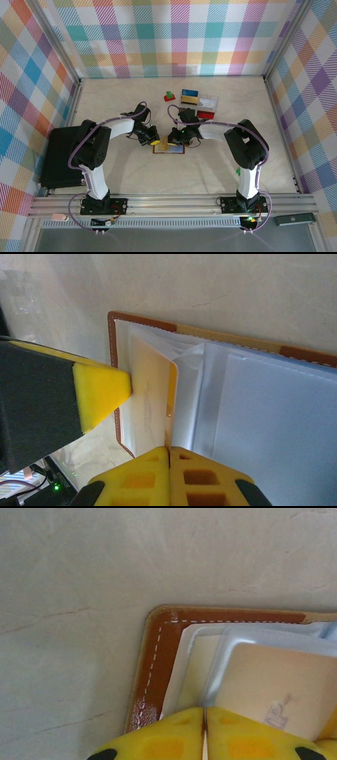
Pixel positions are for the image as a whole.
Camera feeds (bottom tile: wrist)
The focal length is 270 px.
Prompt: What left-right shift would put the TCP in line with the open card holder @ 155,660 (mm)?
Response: Left by 14 mm.

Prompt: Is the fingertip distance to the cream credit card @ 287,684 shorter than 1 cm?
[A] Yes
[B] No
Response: B

